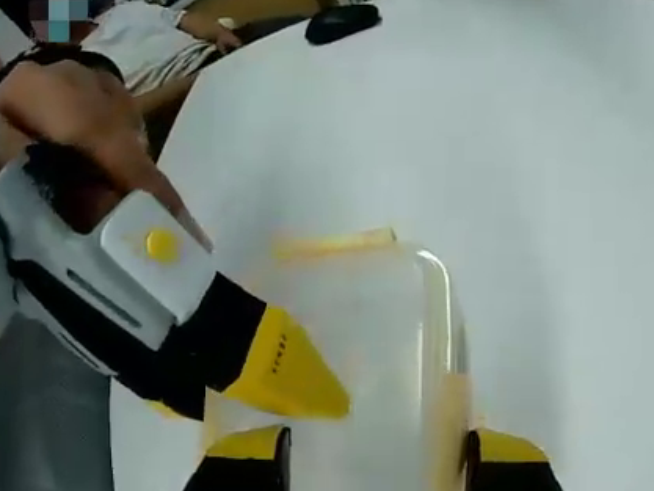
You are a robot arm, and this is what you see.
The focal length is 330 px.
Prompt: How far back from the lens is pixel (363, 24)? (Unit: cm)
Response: 35.6 centimeters

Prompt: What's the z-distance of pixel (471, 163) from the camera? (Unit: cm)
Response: 22.3 centimeters

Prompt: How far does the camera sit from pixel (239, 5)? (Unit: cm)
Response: 139.1 centimeters

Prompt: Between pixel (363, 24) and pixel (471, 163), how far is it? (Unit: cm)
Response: 27.0 centimeters

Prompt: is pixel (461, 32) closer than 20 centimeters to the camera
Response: no

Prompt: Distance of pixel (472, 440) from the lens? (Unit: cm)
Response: 8.7 centimeters

